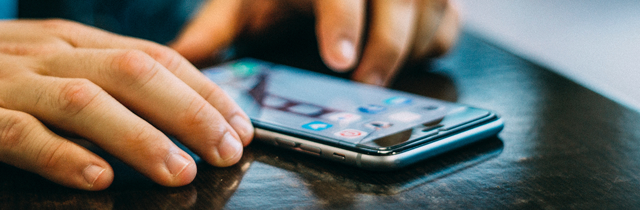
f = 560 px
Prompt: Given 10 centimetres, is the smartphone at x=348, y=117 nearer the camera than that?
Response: no

